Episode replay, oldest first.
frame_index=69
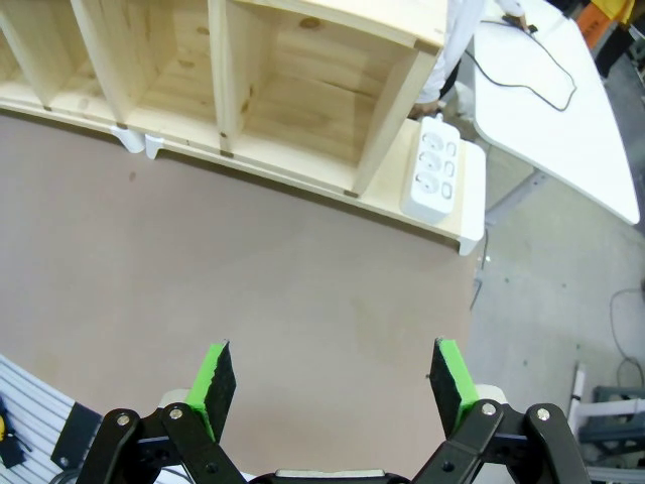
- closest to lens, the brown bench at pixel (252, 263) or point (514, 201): brown bench at pixel (252, 263)
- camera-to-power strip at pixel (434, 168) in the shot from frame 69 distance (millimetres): 525
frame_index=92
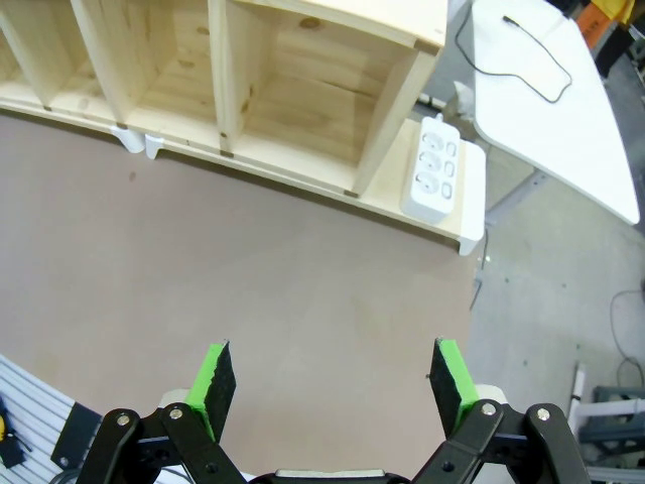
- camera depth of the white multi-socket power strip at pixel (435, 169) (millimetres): 524
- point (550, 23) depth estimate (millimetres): 1076
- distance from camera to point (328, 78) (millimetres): 550
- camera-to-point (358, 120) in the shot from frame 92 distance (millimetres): 554
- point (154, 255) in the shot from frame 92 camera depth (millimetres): 495
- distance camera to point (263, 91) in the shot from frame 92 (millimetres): 541
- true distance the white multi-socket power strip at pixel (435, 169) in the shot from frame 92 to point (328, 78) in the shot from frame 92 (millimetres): 228
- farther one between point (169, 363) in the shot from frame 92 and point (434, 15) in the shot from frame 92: point (169, 363) in the shot from frame 92
